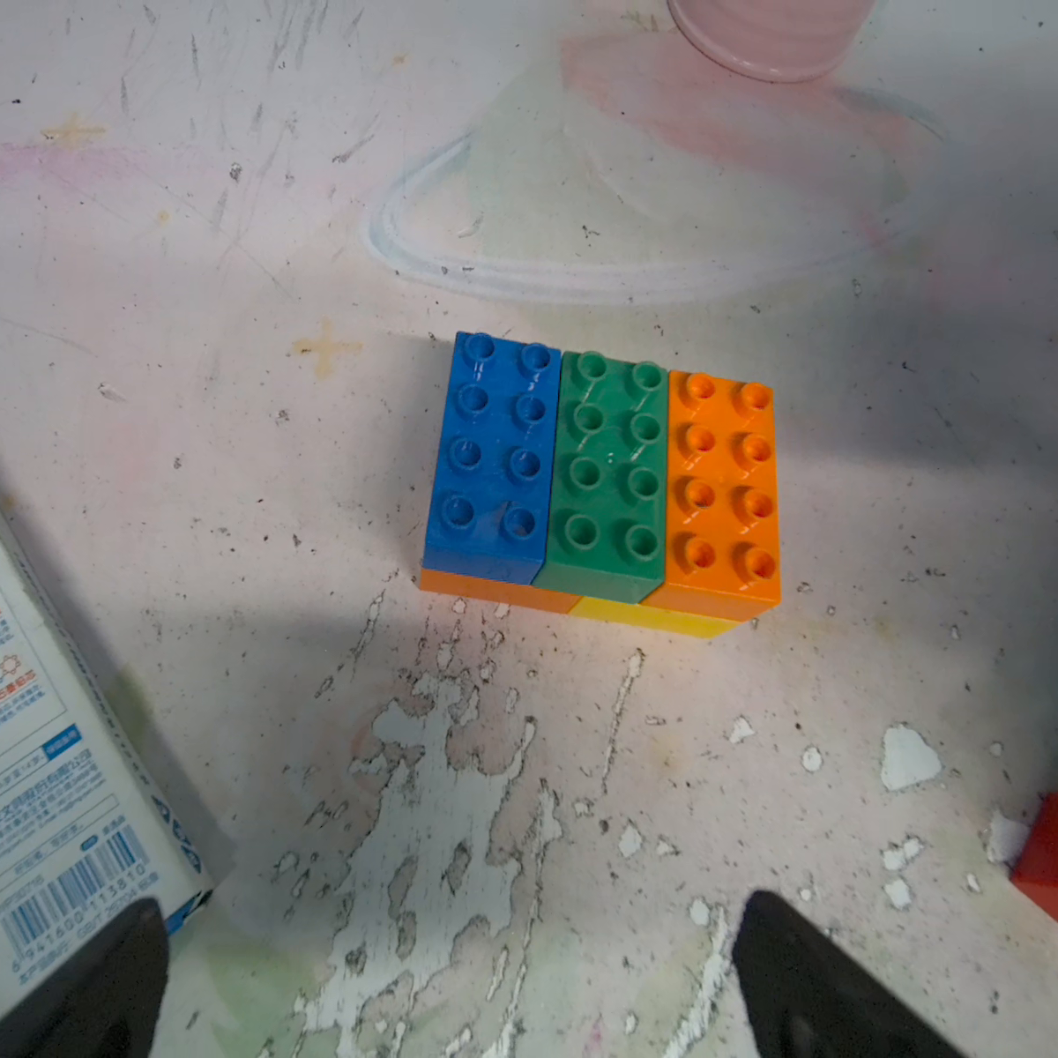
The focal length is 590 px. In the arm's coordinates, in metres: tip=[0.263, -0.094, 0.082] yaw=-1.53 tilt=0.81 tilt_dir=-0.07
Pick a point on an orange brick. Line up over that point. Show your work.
Orange brick: pixel (721, 446)
Spot straight below the gripper: (422, 852)
Offset right in the image ≈ 0.082 m
Offset up in the image ≈ 0.102 m
Image right, in the arm's axes = (cos(yaw), sin(yaw)) = (cos(-1.53), sin(-1.53)) = (0.041, -0.999)
Image up, in the arm's axes = (-sin(yaw), cos(yaw)) = (0.999, 0.041)
Move = offset right × image right + offset up × image up = 0.082 × (0.041, -0.999) + 0.102 × (0.999, 0.041) = (0.105, -0.078) m
Goal = tip + move = (0.263, -0.094) + (0.105, -0.078) = (0.368, -0.172) m
Distance to move = √(0.105² + (-0.078)²) = 0.131 m
Already lined up (within 0.02 m)? 0.131 ≥ 0.02, so no
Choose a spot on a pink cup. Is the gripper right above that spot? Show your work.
Pink cup: pixel (763, 38)
Spot straight below the gripper: (422, 852)
Offset right in the image ≈ 0.144 m
Offset up in the image ≈ 0.305 m
Image right, in the arm's axes = (cos(yaw), sin(yaw)) = (cos(-1.53), sin(-1.53)) = (0.041, -0.999)
Image up, in the arm's axes = (-sin(yaw), cos(yaw)) = (0.999, 0.041)
Move = offset right × image right + offset up × image up = 0.144 × (0.041, -0.999) + 0.305 × (0.999, 0.041) = (0.311, -0.131) m
Goal = tip + move = (0.263, -0.094) + (0.311, -0.131) = (0.574, -0.225) m
Distance to move = √(0.311² + (-0.131)²) = 0.337 m
Lined up (within 0.02 m)? 0.337 ≥ 0.02, so no
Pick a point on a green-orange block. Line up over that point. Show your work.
Green-orange block: pixel (604, 560)
Spot straight below the gripper: (422, 852)
Offset right in the image ≈ 0.044 m
Offset up in the image ≈ 0.068 m
Image right, in the arm's axes = (cos(yaw), sin(yaw)) = (cos(-1.53), sin(-1.53)) = (0.041, -0.999)
Image up, in the arm's axes = (-sin(yaw), cos(yaw)) = (0.999, 0.041)
Move = offset right × image right + offset up × image up = 0.044 × (0.041, -0.999) + 0.068 × (0.999, 0.041) = (0.070, -0.041) m
Goal = tip + move = (0.263, -0.094) + (0.070, -0.041) = (0.333, -0.135) m
Distance to move = √(0.070² + (-0.041)²) = 0.081 m
Already lined up (within 0.02 m)? 0.081 ≥ 0.02, so no
